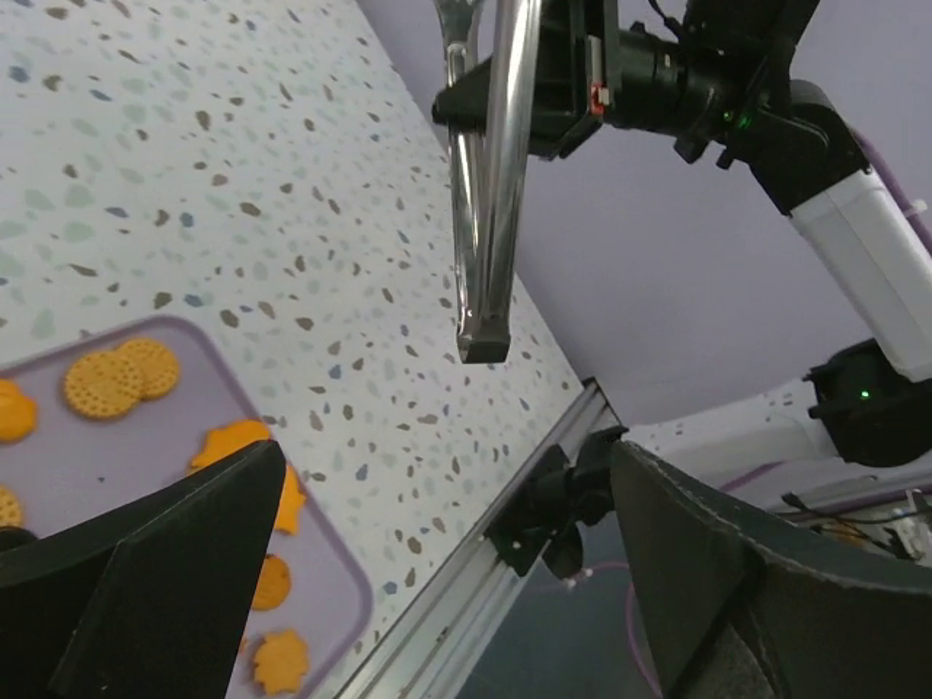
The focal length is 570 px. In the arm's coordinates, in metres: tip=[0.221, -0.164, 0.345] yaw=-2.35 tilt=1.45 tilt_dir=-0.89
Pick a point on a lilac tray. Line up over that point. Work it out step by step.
Lilac tray: pixel (137, 455)
Spot straight below the gripper: (94, 601)
Error right in the image: about -0.004 m
Error up in the image: about 0.096 m
Image right, in the arm's axes = (cos(yaw), sin(yaw)) = (cos(-2.35), sin(-2.35)) = (-0.703, -0.711)
Image up, in the arm's axes = (-sin(yaw), cos(yaw)) = (0.711, -0.703)
Move = error right * image right + error up * image up = -0.004 * (-0.703, -0.711) + 0.096 * (0.711, -0.703) = (0.071, -0.065) m
New position = tip + move = (0.221, -0.164) + (0.071, -0.065) = (0.292, -0.229) m
Length of the move = sqrt(0.071^2 + (-0.065)^2) = 0.096 m
Lined up before the move (within 0.02 m)? 0.096 >= 0.02, so no
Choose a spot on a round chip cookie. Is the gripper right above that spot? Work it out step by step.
Round chip cookie: pixel (105, 379)
Spot straight below the gripper: (94, 601)
Error right in the image: about -0.042 m
Error up in the image: about 0.136 m
Image right, in the arm's axes = (cos(yaw), sin(yaw)) = (cos(-2.35), sin(-2.35)) = (-0.703, -0.711)
Image up, in the arm's axes = (-sin(yaw), cos(yaw)) = (0.711, -0.703)
Move = error right * image right + error up * image up = -0.042 * (-0.703, -0.711) + 0.136 * (0.711, -0.703) = (0.126, -0.066) m
New position = tip + move = (0.221, -0.164) + (0.126, -0.066) = (0.347, -0.230) m
Length of the move = sqrt(0.126^2 + (-0.066)^2) = 0.142 m
Lined up (within 0.02 m)? 0.142 >= 0.02, so no
